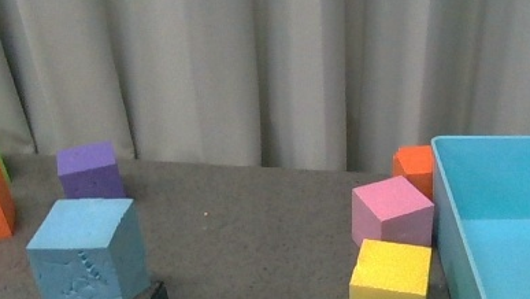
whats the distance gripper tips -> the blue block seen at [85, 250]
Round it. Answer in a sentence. Measured at the fingertips, my distance to the blue block seen at [85, 250] is 33 cm.
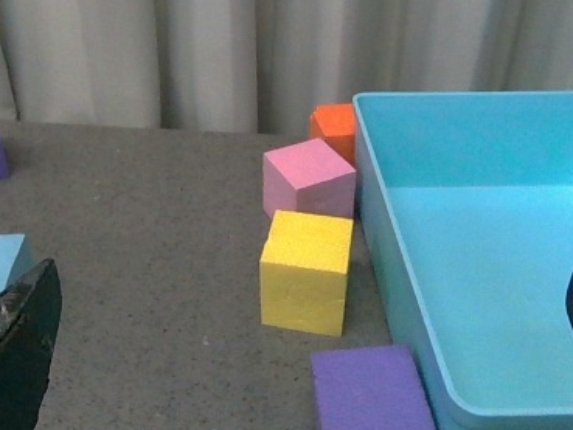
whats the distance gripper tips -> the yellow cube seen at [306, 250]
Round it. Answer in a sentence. Measured at the fingertips, my distance to the yellow cube seen at [306, 250] is 33 cm.
